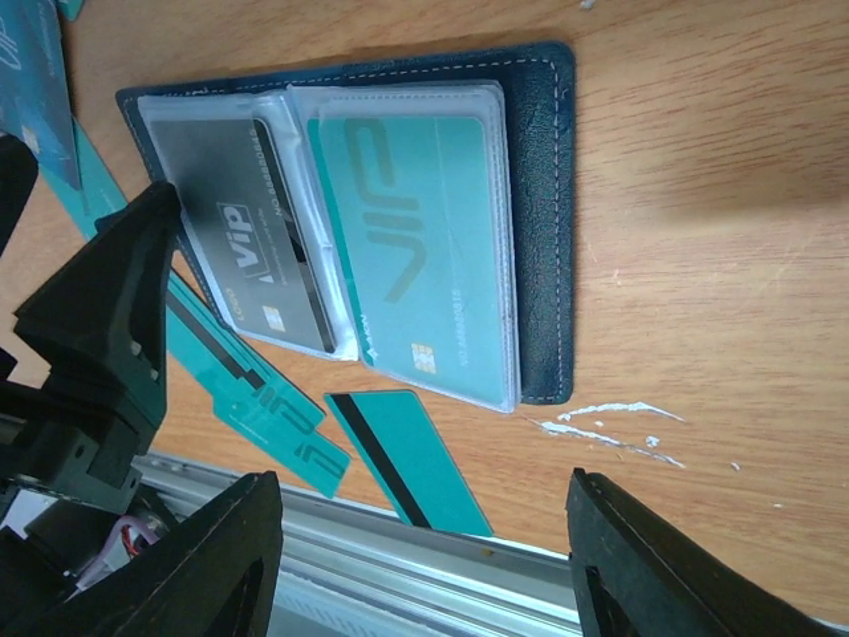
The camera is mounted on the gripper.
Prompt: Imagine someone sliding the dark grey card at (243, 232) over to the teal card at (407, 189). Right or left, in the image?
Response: right

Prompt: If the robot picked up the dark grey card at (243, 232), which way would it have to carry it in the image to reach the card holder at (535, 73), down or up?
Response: up

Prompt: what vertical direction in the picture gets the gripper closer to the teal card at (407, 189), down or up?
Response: up

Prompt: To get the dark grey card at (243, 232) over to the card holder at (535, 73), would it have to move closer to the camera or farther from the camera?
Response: closer

